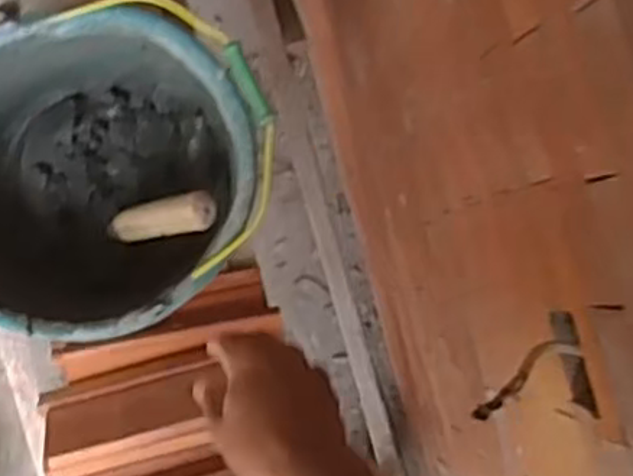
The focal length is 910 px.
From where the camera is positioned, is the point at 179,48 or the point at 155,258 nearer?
the point at 179,48

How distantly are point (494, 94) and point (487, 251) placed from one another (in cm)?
23.8

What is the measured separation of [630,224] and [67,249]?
22.27 inches

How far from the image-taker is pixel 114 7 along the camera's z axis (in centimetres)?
79.5

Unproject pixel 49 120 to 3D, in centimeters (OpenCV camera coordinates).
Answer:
(-27.7, -12.2, 93.1)

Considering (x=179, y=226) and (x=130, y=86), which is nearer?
(x=179, y=226)

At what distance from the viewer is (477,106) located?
0.916 meters

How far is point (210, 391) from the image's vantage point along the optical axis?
0.633m

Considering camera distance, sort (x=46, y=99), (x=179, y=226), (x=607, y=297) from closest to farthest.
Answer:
1. (x=607, y=297)
2. (x=179, y=226)
3. (x=46, y=99)

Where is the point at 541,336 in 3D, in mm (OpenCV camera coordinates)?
(230, 100, 952)

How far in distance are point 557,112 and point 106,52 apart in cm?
41.3

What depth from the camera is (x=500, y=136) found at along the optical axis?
0.876 meters

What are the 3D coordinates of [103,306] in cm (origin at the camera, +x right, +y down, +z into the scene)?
(-22.8, 7.2, 97.0)

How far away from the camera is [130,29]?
80.8 centimetres

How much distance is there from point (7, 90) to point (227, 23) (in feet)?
4.025

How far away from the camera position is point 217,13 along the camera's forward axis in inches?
79.71

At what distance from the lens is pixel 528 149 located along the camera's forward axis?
821 millimetres

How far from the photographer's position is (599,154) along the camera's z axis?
0.692 metres

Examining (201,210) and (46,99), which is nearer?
(201,210)

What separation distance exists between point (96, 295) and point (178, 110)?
216 mm

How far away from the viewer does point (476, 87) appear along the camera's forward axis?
89.9 centimetres

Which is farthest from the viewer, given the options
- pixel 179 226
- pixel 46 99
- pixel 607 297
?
pixel 46 99

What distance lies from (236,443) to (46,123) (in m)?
0.495
